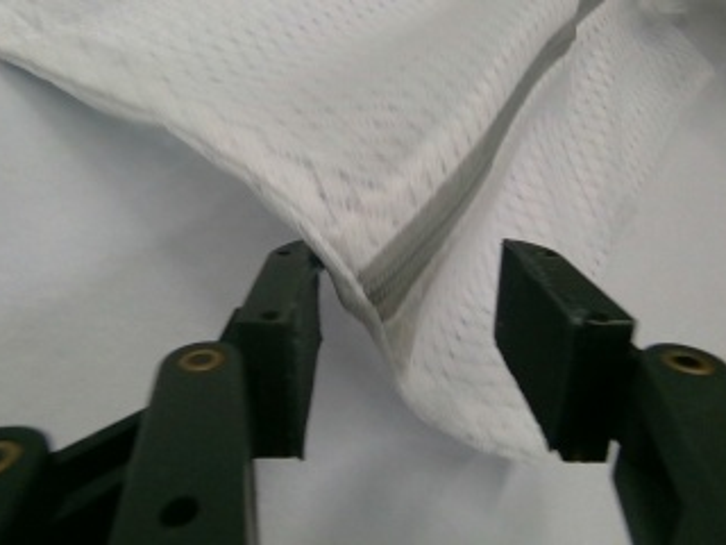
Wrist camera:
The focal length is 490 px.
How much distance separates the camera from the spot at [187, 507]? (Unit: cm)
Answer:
Approximately 4.9 centimeters.
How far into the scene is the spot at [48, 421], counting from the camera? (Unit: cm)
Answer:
Estimated at 10.3 centimeters.
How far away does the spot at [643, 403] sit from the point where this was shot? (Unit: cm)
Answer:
Around 6.8 centimeters.
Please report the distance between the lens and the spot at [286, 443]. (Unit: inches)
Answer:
Approximately 3.0 inches.
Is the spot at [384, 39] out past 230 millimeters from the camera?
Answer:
no
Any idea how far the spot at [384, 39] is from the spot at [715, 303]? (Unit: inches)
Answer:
Just about 7.1 inches.
